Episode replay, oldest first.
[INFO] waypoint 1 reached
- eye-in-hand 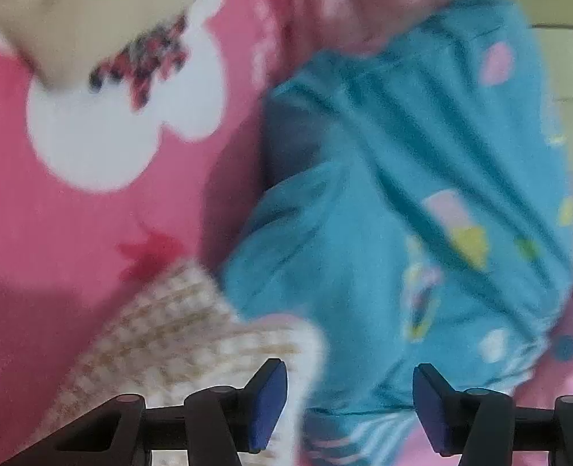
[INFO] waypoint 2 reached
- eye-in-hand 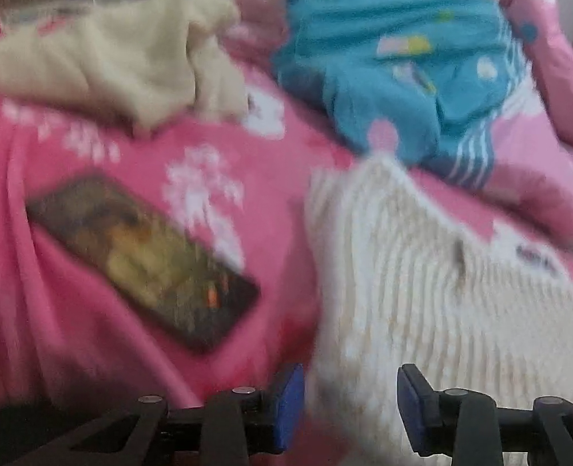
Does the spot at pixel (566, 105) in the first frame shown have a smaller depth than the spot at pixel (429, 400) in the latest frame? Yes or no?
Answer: no
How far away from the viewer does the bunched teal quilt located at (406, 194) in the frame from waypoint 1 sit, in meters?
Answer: around 0.473 metres
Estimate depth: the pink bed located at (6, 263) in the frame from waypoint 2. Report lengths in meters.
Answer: around 0.173 metres
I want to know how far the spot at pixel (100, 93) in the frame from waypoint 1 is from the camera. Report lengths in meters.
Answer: around 0.201 metres
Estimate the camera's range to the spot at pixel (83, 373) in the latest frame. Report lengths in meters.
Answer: around 0.159 metres
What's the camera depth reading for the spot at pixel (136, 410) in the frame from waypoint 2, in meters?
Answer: around 0.089 metres
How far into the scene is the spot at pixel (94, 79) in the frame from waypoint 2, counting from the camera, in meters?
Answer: around 0.298 metres
